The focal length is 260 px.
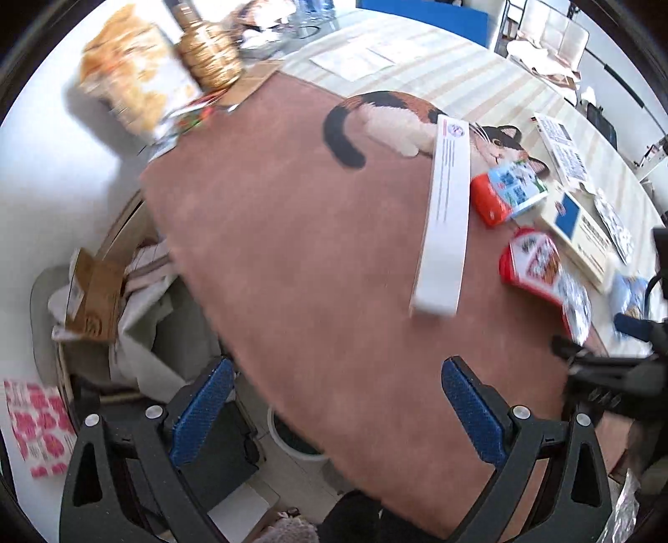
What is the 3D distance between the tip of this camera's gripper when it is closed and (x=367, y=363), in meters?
0.101

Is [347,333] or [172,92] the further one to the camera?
[172,92]

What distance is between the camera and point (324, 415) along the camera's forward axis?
216mm

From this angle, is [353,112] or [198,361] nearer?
[353,112]

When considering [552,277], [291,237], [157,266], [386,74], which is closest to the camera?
[552,277]

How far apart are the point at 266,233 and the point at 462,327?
0.216m

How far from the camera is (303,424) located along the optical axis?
218 millimetres

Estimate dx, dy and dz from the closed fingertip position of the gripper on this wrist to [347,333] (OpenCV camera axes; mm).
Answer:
(12, 10, 98)

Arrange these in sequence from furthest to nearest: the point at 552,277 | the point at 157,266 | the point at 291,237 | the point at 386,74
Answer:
the point at 157,266 > the point at 386,74 > the point at 291,237 > the point at 552,277

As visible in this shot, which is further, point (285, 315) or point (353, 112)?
point (353, 112)

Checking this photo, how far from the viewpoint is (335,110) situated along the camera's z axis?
0.941 ft

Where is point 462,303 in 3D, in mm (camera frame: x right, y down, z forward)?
(118, 18, 217)

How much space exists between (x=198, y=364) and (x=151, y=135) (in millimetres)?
518

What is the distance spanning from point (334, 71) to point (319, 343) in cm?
40.3

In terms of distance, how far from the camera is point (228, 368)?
4.01 inches

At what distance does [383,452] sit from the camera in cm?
20.0

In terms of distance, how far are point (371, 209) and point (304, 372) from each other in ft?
0.563

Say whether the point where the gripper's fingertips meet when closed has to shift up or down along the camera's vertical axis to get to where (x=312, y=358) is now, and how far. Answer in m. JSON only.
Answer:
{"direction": "down", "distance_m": 0.034}

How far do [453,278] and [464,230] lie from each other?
4.2 centimetres

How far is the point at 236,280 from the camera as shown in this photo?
10.10 inches

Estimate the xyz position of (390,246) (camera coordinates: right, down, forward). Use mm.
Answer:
(53, -35, 238)

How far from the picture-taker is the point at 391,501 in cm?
19.2

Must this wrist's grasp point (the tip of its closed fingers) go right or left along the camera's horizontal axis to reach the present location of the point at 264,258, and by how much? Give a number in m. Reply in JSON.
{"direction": "left", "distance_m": 0.072}

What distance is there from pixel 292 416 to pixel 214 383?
160 millimetres

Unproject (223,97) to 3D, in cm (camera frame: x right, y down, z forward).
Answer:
(-19.3, -32.2, 32.7)

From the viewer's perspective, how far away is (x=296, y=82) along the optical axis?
0.315 meters

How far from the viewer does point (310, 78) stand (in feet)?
1.023
